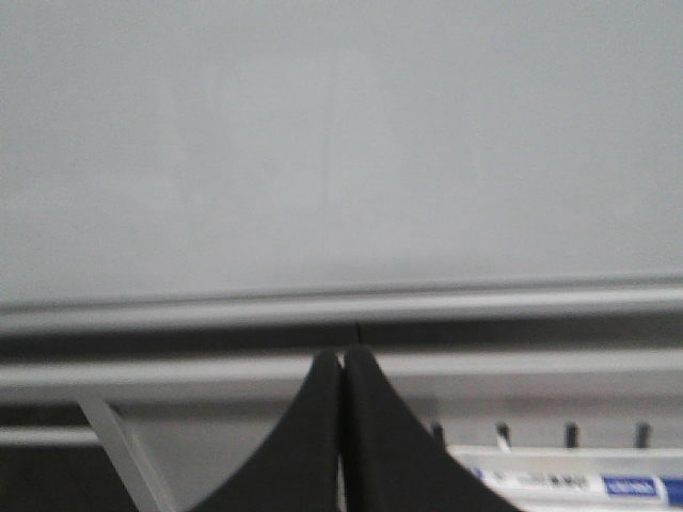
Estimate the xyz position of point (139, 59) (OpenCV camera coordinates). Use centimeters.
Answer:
(-9.5, -8.5, 24.1)

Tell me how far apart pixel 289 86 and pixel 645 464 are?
11.81 inches

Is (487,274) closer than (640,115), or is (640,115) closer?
(640,115)

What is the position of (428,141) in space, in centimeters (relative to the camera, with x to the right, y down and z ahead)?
(4.0, -5.0, 25.4)

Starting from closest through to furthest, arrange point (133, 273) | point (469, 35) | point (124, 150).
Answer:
point (469, 35) < point (124, 150) < point (133, 273)

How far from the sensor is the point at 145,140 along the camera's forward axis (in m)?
0.260

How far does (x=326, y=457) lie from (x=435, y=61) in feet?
0.658

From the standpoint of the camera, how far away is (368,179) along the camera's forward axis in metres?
0.267

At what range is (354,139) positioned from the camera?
0.842ft

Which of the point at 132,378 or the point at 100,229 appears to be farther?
the point at 132,378

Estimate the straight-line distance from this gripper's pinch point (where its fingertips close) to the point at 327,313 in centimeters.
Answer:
18.5

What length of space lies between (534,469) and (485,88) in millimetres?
232

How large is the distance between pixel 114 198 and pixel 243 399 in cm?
15.7

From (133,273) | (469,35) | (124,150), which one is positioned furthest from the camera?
(133,273)

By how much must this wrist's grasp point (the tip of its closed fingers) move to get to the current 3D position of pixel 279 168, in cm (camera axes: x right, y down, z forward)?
(-3.5, -7.1, 14.8)

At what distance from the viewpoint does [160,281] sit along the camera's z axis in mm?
305

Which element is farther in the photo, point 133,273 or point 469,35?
point 133,273

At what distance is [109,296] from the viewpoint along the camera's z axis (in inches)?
12.30

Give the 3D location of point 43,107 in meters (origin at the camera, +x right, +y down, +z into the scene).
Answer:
(-0.145, -0.066, 0.252)

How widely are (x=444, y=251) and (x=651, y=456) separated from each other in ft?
0.598

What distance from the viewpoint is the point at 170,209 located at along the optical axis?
0.920 feet

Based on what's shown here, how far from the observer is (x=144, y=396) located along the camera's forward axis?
1.166 ft

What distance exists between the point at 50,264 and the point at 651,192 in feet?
1.066

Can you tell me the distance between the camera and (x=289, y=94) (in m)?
0.247

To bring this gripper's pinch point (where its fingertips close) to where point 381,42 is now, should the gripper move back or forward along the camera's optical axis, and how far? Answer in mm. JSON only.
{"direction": "forward", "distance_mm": 115}

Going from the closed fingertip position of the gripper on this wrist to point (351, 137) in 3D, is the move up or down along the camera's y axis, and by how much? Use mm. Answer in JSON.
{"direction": "up", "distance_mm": 85}

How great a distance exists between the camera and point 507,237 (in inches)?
11.01
